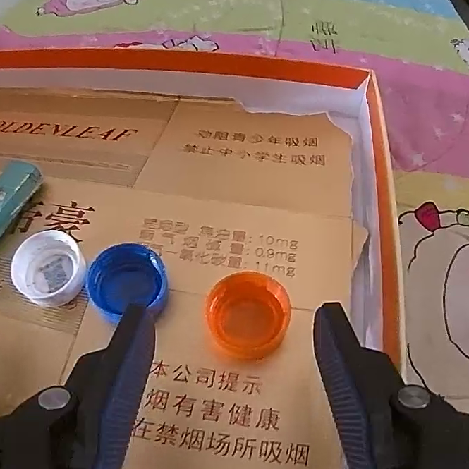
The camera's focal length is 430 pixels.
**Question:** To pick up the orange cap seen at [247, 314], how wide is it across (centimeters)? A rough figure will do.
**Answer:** 3cm wide.

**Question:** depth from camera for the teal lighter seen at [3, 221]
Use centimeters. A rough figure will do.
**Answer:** The teal lighter seen at [3, 221] sits about 18cm away.

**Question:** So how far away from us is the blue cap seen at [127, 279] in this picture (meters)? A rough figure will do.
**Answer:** I'd estimate 0.16m.

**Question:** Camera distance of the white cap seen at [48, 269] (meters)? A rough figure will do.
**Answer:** Somewhere near 0.16m.

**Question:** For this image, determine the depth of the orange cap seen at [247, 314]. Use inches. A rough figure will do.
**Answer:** I'd estimate 6in.

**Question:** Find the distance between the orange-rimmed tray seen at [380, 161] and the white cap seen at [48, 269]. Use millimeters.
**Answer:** About 149mm apart.

